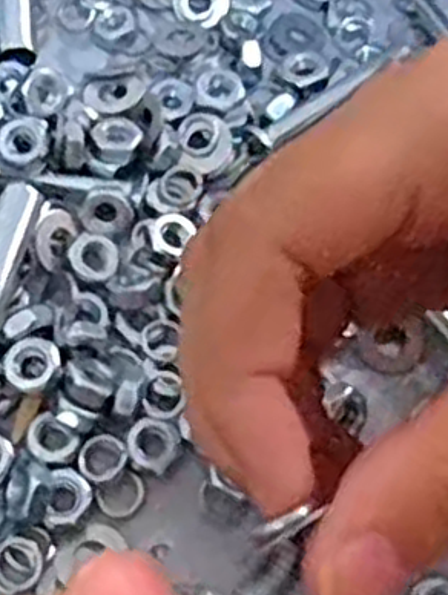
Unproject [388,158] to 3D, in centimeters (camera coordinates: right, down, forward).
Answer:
(2.3, -2.0, 14.2)

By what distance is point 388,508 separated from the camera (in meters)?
0.141

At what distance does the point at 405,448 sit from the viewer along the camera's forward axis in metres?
0.143

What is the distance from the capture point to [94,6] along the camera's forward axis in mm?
290

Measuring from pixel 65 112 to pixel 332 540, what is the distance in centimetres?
16.1

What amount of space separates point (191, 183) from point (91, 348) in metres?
0.055

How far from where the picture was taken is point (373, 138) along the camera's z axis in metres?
0.145

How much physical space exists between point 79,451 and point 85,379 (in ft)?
0.056

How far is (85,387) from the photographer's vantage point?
0.753 feet

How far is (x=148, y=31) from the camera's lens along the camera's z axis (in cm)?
29.3

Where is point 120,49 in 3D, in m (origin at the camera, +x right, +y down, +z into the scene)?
(-0.031, -0.074, 0.288)

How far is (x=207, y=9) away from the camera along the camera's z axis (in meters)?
0.295

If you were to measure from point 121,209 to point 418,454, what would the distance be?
133mm

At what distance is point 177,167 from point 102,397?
0.227 ft

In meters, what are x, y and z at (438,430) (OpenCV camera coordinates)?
(0.030, 0.018, 0.144)

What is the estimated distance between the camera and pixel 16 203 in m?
0.239

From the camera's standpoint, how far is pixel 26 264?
249 millimetres
